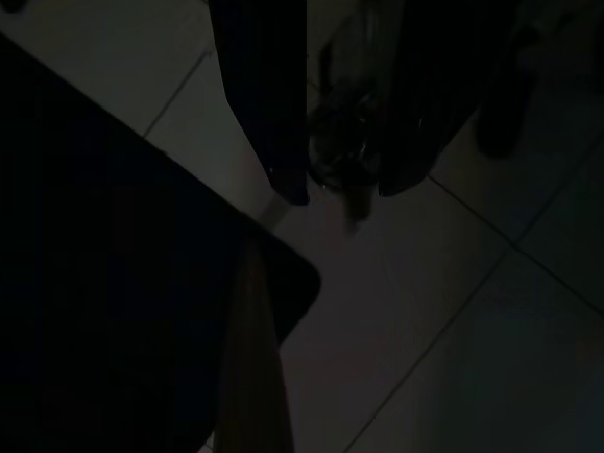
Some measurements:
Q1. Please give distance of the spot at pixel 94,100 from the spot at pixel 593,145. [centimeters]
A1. 81.7 centimeters

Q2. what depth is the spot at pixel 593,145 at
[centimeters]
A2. 64.6 centimeters

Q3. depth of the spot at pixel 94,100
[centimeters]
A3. 70.5 centimeters

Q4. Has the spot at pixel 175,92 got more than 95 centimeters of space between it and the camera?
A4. no

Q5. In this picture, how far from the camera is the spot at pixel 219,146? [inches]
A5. 26.7 inches

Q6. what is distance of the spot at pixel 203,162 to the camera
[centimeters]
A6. 68.2 centimeters

